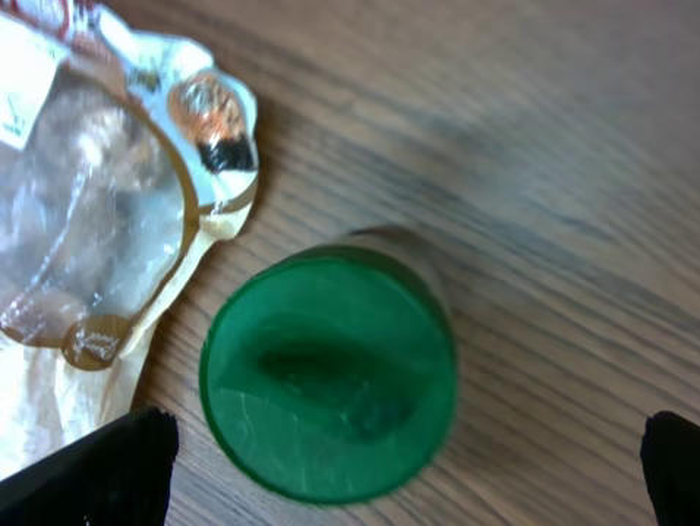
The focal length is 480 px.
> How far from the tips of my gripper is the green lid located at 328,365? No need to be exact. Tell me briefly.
Measured from the fingertips, the green lid located at 328,365 is 3cm away.
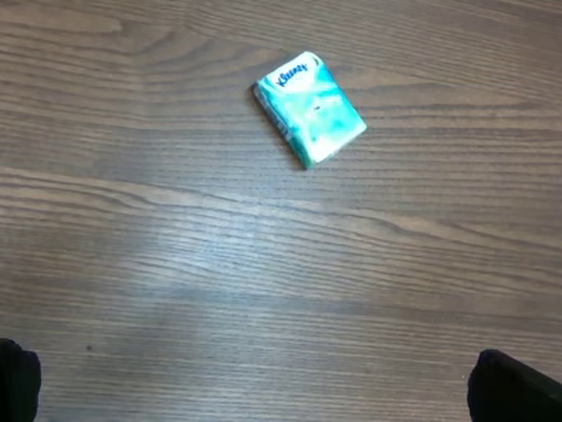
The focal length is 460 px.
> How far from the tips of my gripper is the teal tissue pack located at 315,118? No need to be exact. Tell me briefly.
Measured from the fingertips, the teal tissue pack located at 315,118 is 26cm away.
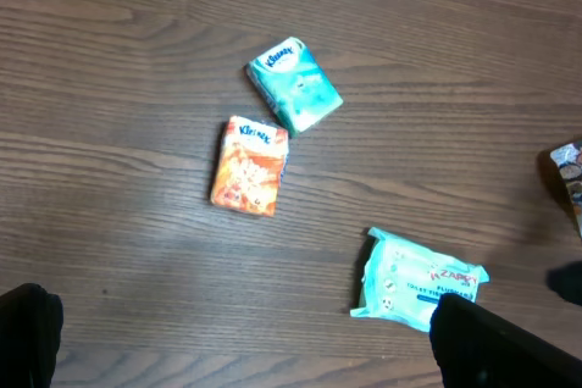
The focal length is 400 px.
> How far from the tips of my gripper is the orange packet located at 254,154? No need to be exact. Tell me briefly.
Measured from the fingertips, the orange packet located at 254,154 is 23cm away.
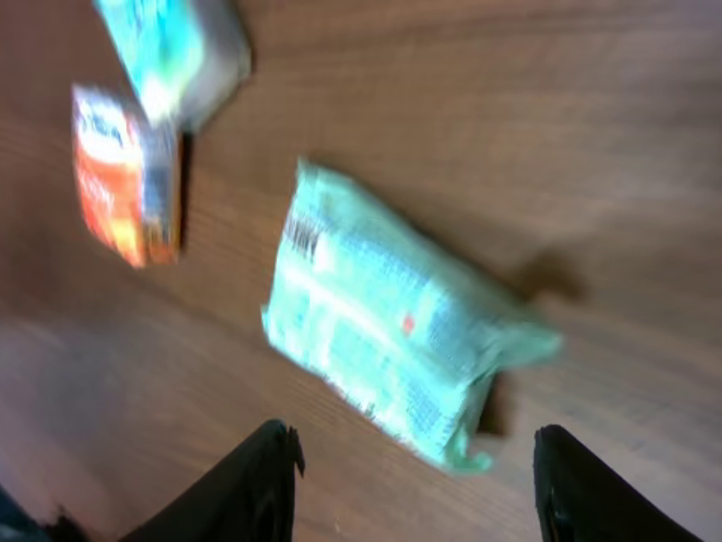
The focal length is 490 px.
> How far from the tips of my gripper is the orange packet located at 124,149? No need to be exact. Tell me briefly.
Measured from the fingertips, the orange packet located at 124,149 is 21cm away.
